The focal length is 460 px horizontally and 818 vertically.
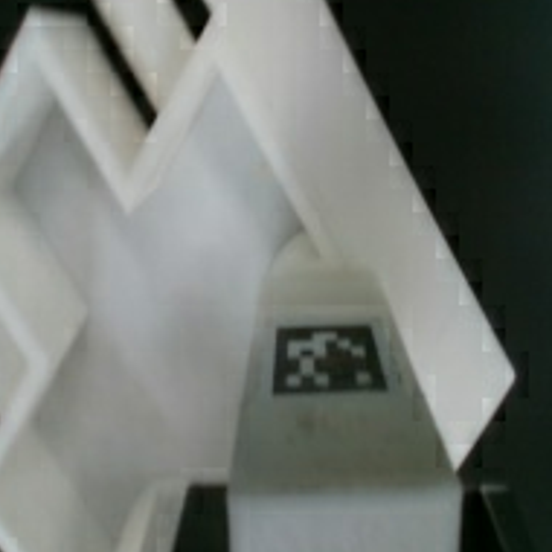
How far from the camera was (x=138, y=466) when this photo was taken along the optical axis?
160mm

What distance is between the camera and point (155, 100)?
12.8 centimetres

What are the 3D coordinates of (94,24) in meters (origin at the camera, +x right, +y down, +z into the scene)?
(-0.054, -0.042, 0.142)

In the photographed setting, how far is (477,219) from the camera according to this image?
0.14 meters

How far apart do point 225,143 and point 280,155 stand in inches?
1.24

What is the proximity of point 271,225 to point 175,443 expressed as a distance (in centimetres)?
5.4

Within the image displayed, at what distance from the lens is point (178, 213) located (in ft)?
0.48

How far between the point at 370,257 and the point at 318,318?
0.03 meters

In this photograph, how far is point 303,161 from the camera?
117 millimetres

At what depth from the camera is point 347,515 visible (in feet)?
0.20

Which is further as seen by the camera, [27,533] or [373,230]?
[27,533]

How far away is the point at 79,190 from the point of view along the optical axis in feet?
0.48

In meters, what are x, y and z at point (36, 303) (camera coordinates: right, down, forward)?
(-0.068, 0.004, 0.135)

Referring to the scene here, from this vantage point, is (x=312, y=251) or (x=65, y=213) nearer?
(x=312, y=251)

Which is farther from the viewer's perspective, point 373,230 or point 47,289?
point 47,289

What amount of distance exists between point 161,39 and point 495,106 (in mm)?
99

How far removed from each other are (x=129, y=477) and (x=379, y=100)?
10.9 cm

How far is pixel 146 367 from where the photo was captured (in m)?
0.15

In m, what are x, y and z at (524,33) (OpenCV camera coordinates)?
(0.075, -0.041, 0.135)

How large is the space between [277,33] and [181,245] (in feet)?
0.18

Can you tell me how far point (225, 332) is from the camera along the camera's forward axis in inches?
5.97
